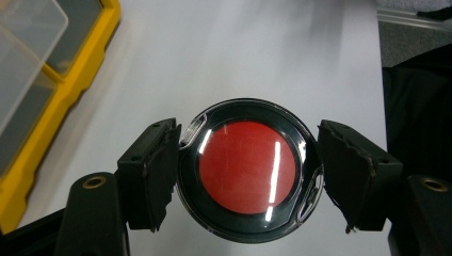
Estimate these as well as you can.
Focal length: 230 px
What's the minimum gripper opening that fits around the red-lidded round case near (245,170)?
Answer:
around 2.0 in
